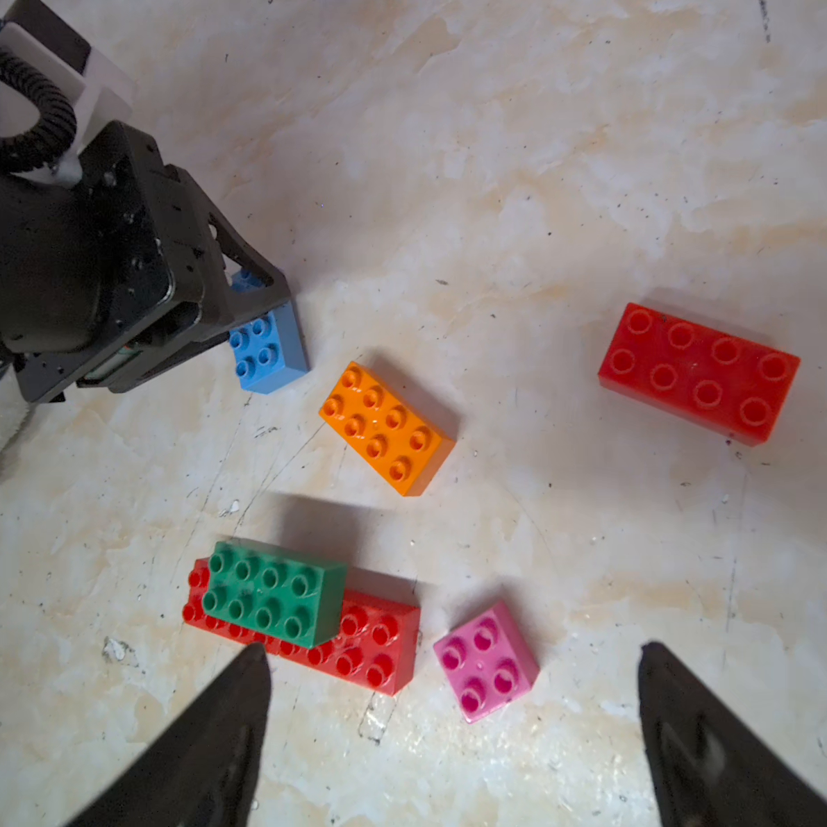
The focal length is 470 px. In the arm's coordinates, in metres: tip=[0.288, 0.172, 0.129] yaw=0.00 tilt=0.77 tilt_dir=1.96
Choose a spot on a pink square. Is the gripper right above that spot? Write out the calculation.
Pink square: at (489, 664)
Going straight down, the gripper lands at: (542, 596)
Offset right in the image ≈ -0.020 m
Offset up in the image ≈ -0.024 m
Image right, in the arm's axes = (cos(yaw), sin(yaw)) = (cos(0.00), sin(0.00)) = (1.000, 0.000)
Image up, in the arm's axes = (-sin(yaw), cos(yaw)) = (0.000, 1.000)
Move = offset right × image right + offset up × image up = -0.020 × (1.000, 0.000) + (-0.024) × (0.000, 1.000) = (-0.020, -0.024) m
New position = tip + move = (0.288, 0.172) + (-0.020, -0.024) = (0.268, 0.148) m
Length of the move = √((-0.020)² + (-0.024)²) = 0.031 m
Lined up (within 0.02 m)? 0.031 ≥ 0.02, so no
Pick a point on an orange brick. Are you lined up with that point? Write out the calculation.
Orange brick: at (387, 432)
Going straight down, the gripper lands at: (542, 596)
Offset right in the image ≈ -0.069 m
Offset up in the image ≈ 0.070 m
Image right, in the arm's axes = (cos(yaw), sin(yaw)) = (cos(0.00), sin(0.00)) = (1.000, 0.000)
Image up, in the arm's axes = (-sin(yaw), cos(yaw)) = (0.000, 1.000)
Move = offset right × image right + offset up × image up = -0.069 × (1.000, 0.000) + 0.070 × (0.000, 1.000) = (-0.069, 0.070) m
New position = tip + move = (0.288, 0.172) + (-0.069, 0.070) = (0.219, 0.242) m
Length of the move = √((-0.069)² + 0.070²) = 0.098 m
Lined up (within 0.02 m)? 0.098 ≥ 0.02, so no
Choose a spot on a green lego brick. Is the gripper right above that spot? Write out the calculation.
Green lego brick: at (276, 594)
Going straight down, the gripper lands at: (542, 596)
Offset right in the image ≈ -0.116 m
Offset up in the image ≈ -0.001 m
Image right, in the arm's axes = (cos(yaw), sin(yaw)) = (cos(0.00), sin(0.00)) = (1.000, 0.000)
Image up, in the arm's axes = (-sin(yaw), cos(yaw)) = (0.000, 1.000)
Move = offset right × image right + offset up × image up = -0.116 × (1.000, 0.000) + (-0.001) × (0.000, 1.000) = (-0.116, -0.001) m
New position = tip + move = (0.288, 0.172) + (-0.116, -0.001) = (0.172, 0.171) m
Length of the move = √((-0.116)² + (-0.001)²) = 0.116 m
Lined up (within 0.02 m)? 0.116 ≥ 0.02, so no
